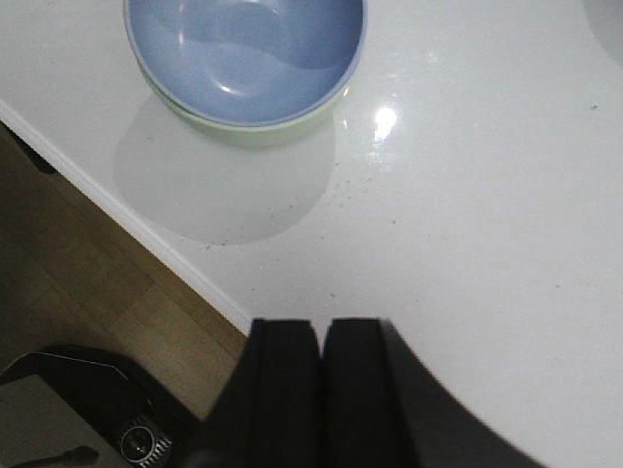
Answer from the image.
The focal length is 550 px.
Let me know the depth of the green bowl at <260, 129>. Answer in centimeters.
29.8 cm
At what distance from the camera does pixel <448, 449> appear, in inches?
2.9 in
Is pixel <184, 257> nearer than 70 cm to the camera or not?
yep
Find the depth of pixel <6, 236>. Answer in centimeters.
121.2 cm
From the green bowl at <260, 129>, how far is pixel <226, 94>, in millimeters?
71 mm
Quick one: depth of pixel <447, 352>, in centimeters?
32.0 cm
